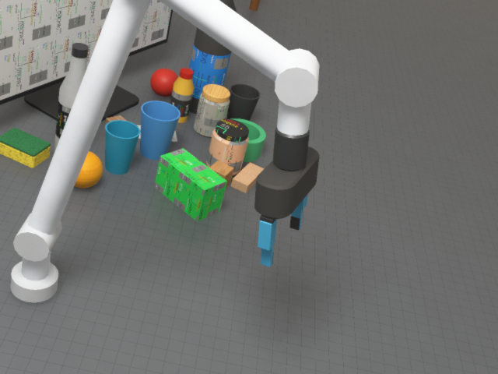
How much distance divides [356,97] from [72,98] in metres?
0.886

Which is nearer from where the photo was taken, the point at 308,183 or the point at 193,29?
the point at 308,183

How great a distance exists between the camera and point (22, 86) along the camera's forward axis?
56.12 inches

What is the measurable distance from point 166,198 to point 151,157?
133 millimetres

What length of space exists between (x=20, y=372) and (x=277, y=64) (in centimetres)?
54.8

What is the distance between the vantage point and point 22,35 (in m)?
1.359

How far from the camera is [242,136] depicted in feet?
4.795

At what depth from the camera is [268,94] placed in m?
1.868

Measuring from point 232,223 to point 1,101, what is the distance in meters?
0.503

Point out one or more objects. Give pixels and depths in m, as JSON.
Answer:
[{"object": "cup", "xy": [157, 129], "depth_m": 1.448}]

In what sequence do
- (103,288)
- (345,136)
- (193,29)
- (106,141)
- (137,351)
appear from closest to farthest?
(137,351), (103,288), (106,141), (345,136), (193,29)

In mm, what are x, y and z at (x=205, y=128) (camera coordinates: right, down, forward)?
(-98, -129, 1605)

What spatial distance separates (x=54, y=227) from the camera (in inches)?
41.22

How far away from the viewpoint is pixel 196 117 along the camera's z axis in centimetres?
161.3

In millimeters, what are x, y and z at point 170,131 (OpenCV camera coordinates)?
(-160, -113, 1463)

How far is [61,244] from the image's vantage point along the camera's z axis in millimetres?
1226

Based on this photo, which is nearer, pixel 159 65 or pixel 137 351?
pixel 137 351

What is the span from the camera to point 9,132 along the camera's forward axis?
4.604 ft
